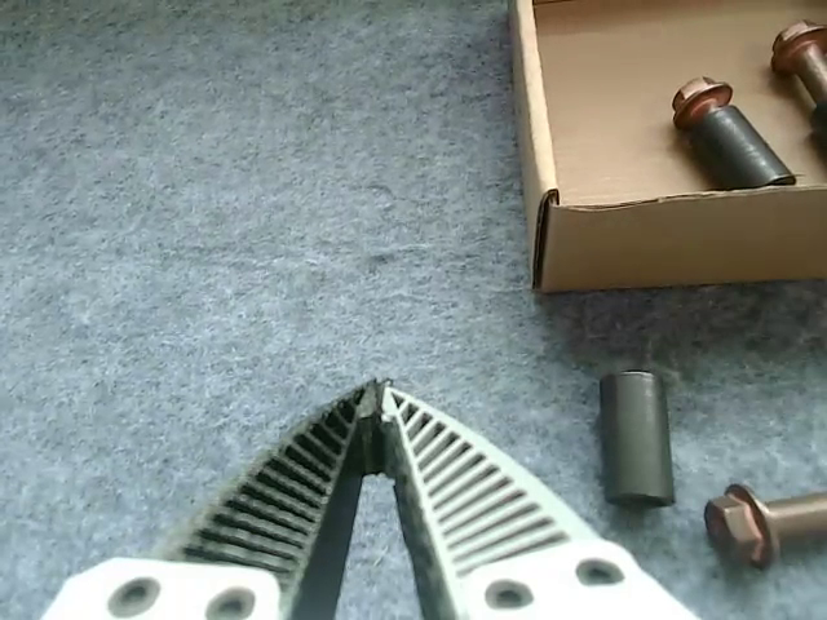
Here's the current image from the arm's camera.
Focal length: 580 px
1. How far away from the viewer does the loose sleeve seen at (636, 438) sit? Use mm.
156 millimetres
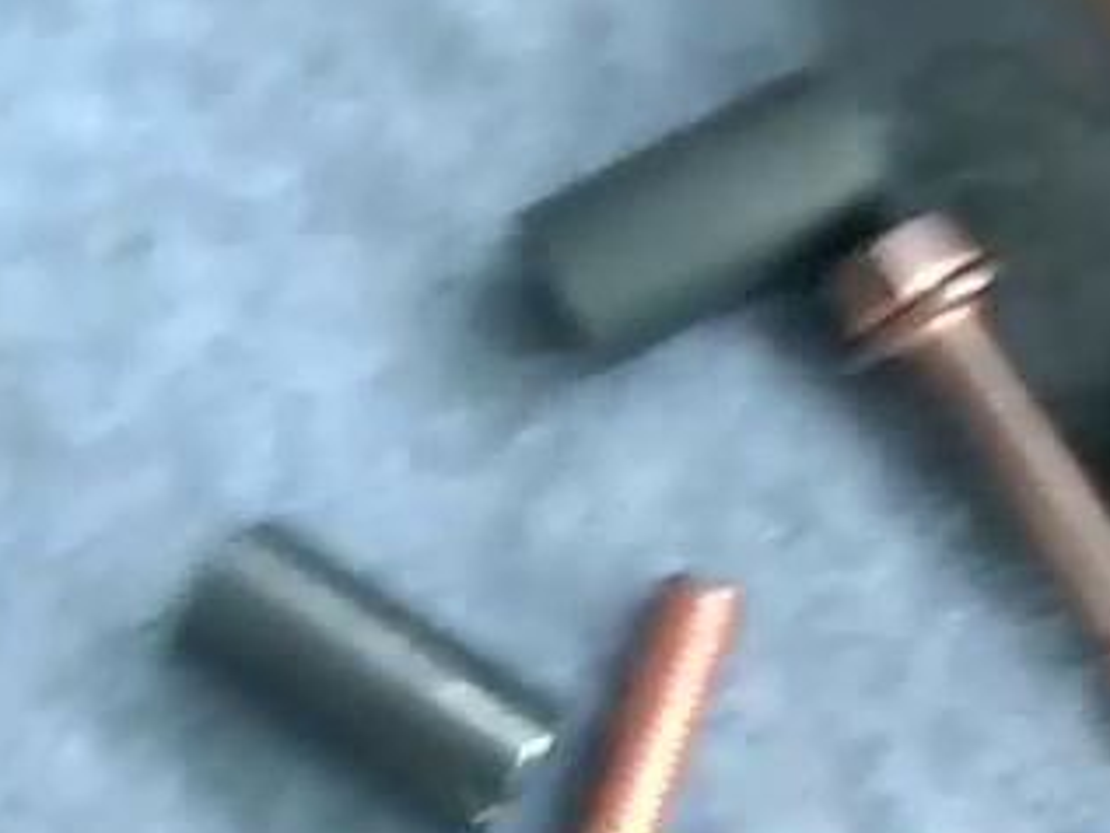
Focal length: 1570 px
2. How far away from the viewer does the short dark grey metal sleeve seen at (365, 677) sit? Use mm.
145 millimetres
